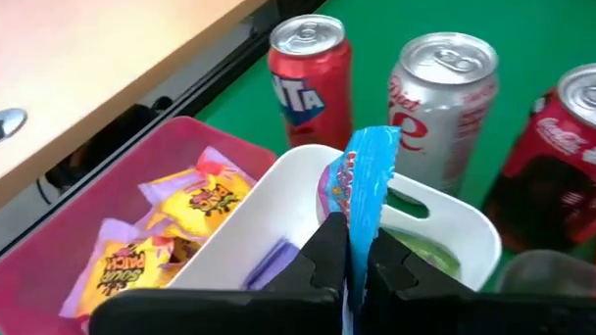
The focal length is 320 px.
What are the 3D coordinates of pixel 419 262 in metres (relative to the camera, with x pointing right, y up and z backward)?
(0.026, -0.021, -0.068)

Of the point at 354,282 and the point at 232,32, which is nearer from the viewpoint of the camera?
the point at 354,282

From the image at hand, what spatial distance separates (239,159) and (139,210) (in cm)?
10.3

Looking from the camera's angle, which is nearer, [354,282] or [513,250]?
[354,282]

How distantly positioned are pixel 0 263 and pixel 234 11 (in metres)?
0.459

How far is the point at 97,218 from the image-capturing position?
0.848 feet

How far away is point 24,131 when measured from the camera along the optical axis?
393 mm

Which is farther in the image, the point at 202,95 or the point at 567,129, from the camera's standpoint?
the point at 202,95

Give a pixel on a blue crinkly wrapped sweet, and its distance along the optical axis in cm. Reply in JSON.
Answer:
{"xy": [365, 192], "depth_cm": 8.7}

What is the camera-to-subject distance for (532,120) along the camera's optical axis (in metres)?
0.170

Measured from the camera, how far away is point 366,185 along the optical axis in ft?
0.287

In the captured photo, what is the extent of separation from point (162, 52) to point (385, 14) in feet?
1.105

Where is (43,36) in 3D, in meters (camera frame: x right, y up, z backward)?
(-0.450, 0.231, -0.567)

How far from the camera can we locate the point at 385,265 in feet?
0.216

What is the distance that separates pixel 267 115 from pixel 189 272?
23.1 cm

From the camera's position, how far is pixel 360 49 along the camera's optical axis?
0.428 metres

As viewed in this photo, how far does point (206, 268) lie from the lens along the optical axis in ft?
0.617

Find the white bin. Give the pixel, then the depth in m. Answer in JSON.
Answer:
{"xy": [448, 232], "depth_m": 0.190}

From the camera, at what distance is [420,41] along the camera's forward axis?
203mm
